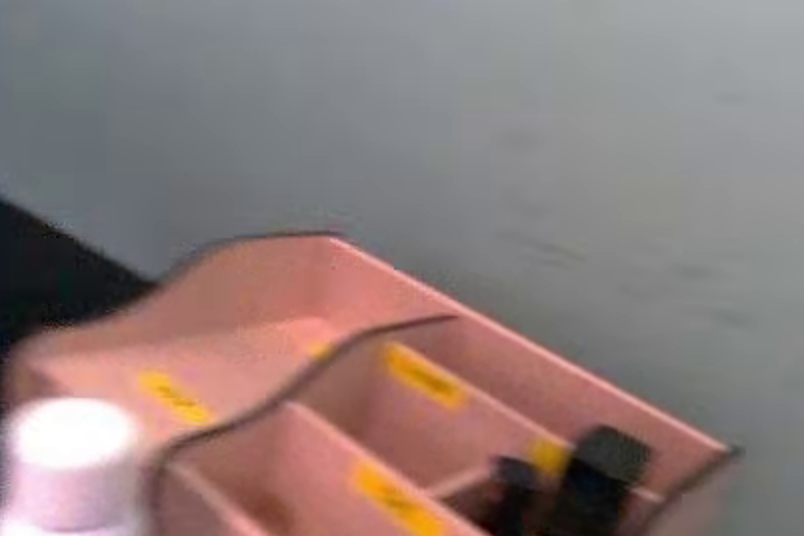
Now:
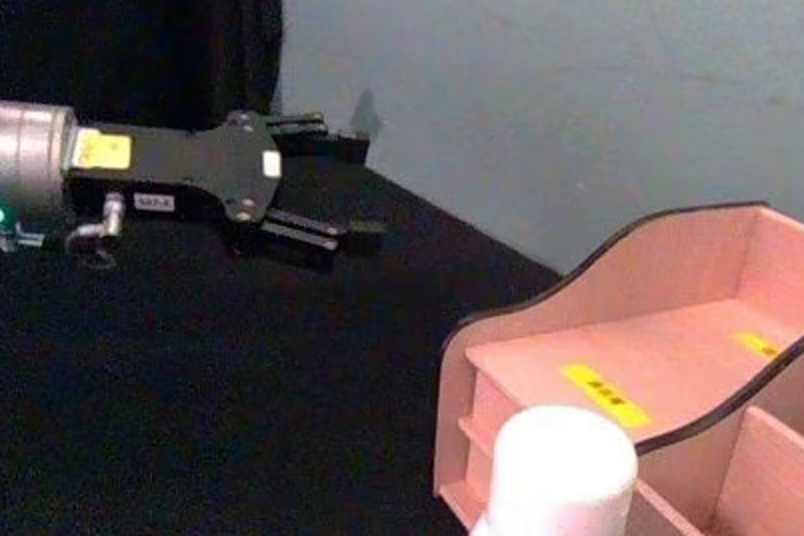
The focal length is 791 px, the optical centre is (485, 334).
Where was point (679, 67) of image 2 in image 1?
[275, 107]
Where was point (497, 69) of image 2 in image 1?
[106, 87]
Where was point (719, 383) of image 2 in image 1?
[280, 386]
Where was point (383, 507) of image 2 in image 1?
out of view
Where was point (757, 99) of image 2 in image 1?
[339, 142]
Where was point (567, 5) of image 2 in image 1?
[175, 35]
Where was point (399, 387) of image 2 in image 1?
out of view
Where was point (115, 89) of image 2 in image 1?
out of view
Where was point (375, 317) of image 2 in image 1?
out of view
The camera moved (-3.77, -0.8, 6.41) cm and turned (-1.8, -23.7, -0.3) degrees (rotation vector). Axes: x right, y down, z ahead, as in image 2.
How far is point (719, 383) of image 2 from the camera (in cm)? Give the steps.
In image 1: (280, 386)
Lens distortion: small
Corrected for the turn = (280, 386) rotated by (1.8, 23.7, 0.3) degrees = (613, 360)
Disparity in x = 613 - 719 = -106 px
Pixels from centre = 613 - 485 = 128 px
Depth = (focal length * move right - pixels from centre * move ahead) / disparity = (791 * (-3.77) - 128 * 6.41) / (-106) = (-2982.07 - 820.48) / (-106) = -3802.55 / (-106) = 35.9 cm
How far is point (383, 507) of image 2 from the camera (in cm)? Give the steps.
In image 1: out of view, so can't triangulate
Depth: about 38.3 cm
